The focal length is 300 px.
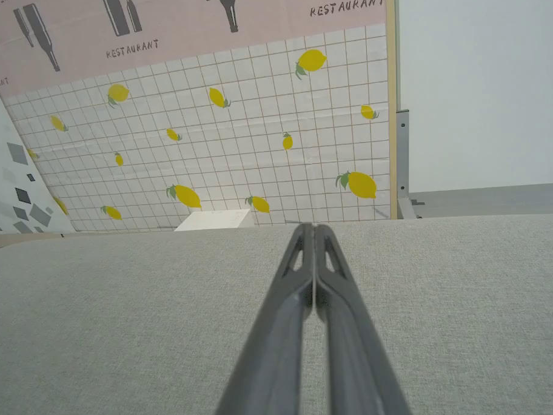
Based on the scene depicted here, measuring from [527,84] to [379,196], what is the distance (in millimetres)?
545

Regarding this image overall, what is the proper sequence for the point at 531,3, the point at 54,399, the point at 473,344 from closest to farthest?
1. the point at 473,344
2. the point at 54,399
3. the point at 531,3

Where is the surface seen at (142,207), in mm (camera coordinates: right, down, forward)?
(-491, -1, 1153)

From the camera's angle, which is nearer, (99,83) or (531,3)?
(531,3)

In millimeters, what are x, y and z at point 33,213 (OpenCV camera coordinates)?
(-1021, 27, 1325)

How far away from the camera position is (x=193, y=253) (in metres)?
0.41

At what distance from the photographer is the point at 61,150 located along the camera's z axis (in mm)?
1116

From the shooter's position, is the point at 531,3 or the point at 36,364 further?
the point at 531,3

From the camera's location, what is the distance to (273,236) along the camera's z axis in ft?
1.38

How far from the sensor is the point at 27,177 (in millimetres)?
1225

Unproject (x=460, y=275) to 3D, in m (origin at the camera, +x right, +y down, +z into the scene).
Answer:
(0.180, 0.067, 0.278)

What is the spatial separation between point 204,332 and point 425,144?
0.94 m

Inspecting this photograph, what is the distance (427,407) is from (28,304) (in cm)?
43.8

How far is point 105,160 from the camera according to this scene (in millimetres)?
1087

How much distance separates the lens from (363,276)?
0.998 feet

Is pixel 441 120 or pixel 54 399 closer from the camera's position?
pixel 54 399

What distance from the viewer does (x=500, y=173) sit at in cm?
93.2

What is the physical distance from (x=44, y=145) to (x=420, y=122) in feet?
4.31

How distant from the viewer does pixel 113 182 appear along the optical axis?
1.13 meters

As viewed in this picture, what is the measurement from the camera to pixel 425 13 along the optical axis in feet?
2.59

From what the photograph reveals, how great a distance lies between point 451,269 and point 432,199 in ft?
2.79

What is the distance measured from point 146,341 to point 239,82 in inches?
28.55

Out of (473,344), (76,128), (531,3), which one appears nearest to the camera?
(473,344)
